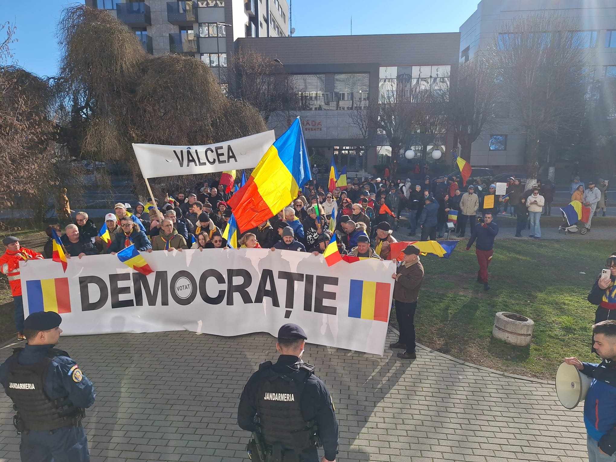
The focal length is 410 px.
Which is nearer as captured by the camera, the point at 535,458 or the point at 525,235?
the point at 535,458

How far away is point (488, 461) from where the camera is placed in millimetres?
4055

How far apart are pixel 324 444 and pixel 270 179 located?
431 centimetres

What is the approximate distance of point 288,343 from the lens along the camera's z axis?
2.85 m

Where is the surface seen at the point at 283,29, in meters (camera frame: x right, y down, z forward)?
(-3.93, -31.86, 64.38)

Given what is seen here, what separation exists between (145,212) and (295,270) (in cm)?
868

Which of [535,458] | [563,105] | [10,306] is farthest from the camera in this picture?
[563,105]

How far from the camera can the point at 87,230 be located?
8211 millimetres

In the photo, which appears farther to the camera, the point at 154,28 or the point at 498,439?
the point at 154,28

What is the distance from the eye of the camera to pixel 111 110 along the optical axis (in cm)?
1459

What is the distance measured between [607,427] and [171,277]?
5.84 meters

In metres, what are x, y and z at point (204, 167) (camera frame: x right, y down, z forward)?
(-1.88, -1.16, 7.43)

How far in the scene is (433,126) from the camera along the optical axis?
31906 millimetres

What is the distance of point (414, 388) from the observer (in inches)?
211

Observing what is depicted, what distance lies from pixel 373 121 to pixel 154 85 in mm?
21664

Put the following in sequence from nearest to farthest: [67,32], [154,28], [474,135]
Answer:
[67,32] → [474,135] → [154,28]

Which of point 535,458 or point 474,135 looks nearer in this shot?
point 535,458

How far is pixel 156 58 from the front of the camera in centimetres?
1552

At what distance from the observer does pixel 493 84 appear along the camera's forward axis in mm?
29000

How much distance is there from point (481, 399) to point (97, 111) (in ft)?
49.4

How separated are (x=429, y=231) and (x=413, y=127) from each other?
2069 cm

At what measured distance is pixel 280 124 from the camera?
37.0m

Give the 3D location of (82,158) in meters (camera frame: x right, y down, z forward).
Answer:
(-8.52, -2.72, 15.43)
